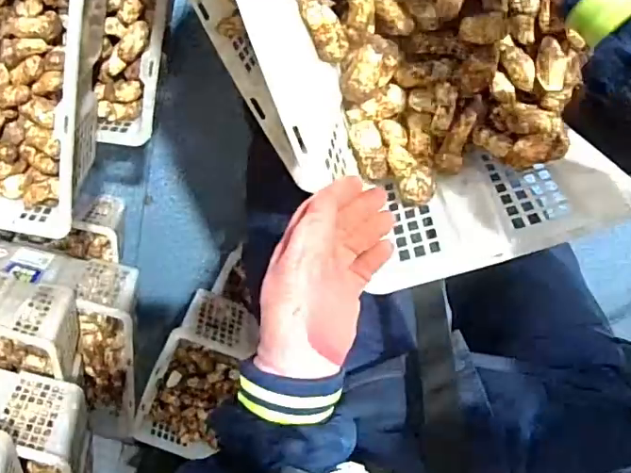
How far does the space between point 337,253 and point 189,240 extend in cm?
83.4

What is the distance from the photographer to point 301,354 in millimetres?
367

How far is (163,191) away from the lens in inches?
45.94

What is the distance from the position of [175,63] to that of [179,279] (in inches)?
19.15

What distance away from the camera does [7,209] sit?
66.9 cm

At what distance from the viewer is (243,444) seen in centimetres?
35.4

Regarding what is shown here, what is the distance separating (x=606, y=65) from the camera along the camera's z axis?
0.284 m

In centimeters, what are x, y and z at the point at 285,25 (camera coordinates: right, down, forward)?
(-2.8, -17.0, 44.8)

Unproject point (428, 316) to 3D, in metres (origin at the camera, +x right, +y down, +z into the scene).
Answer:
(0.096, 0.069, 0.490)

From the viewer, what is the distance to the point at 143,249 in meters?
1.250

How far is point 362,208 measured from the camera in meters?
0.427

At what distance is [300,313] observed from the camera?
1.208 ft

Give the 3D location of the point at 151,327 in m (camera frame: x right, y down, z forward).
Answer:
(-0.406, 0.223, 1.379)

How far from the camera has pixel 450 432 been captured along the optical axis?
41.2 centimetres
